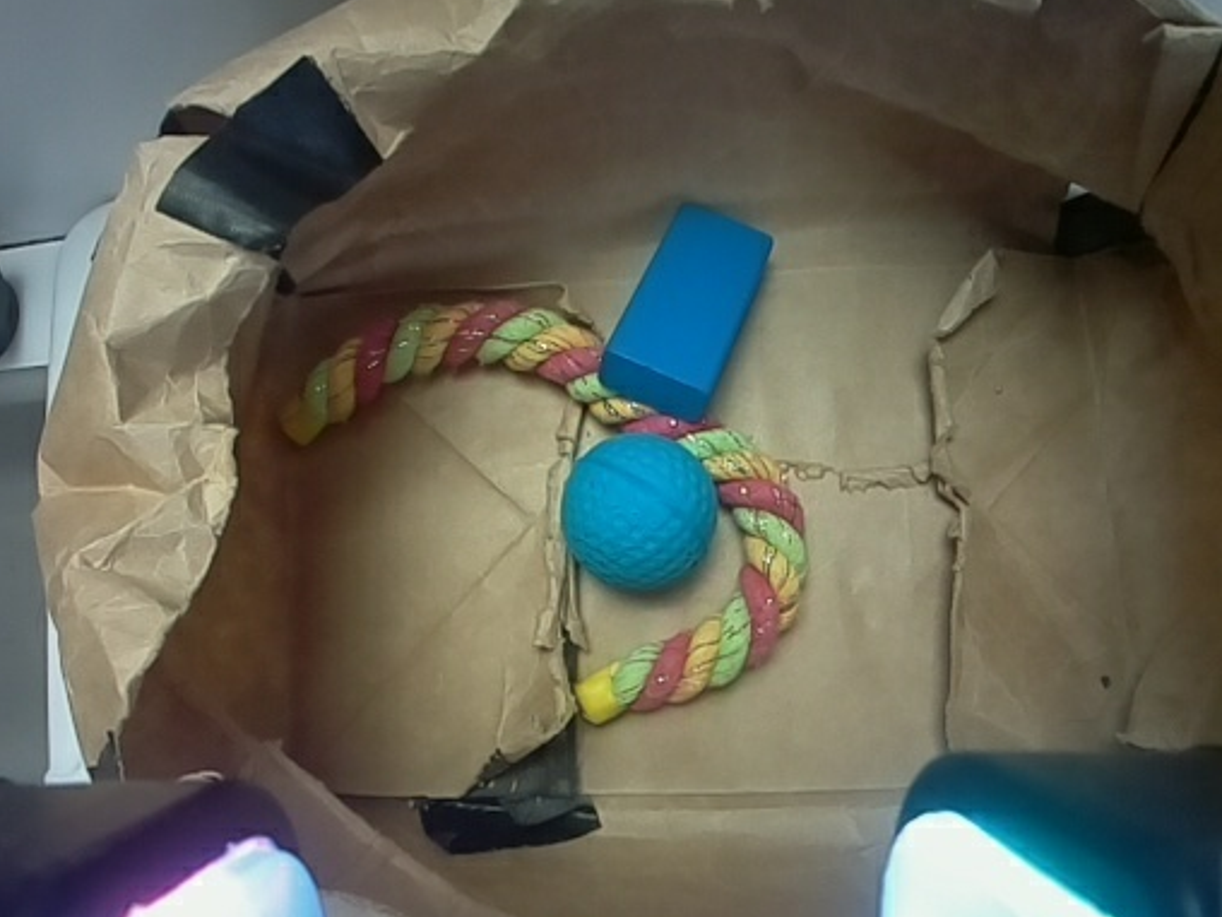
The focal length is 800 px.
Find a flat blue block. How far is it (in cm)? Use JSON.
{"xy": [684, 311], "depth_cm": 21.1}
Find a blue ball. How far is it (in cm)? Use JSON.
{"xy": [641, 511], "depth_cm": 19.1}
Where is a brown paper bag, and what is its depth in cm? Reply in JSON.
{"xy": [441, 660], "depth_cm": 23.0}
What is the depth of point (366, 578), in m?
0.24
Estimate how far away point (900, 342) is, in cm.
23.0
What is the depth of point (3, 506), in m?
0.33
